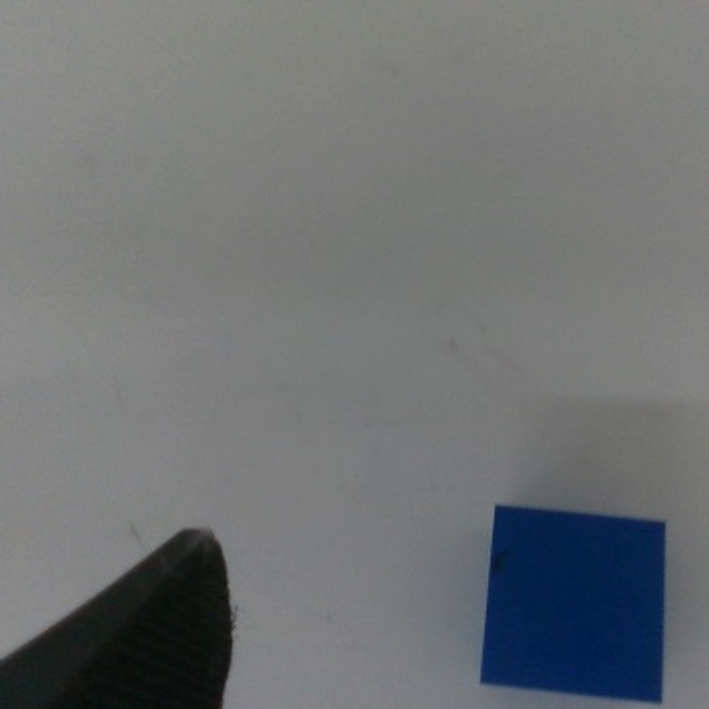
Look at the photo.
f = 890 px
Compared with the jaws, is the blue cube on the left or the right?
right
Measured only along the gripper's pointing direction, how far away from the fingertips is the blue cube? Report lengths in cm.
~10.8 cm
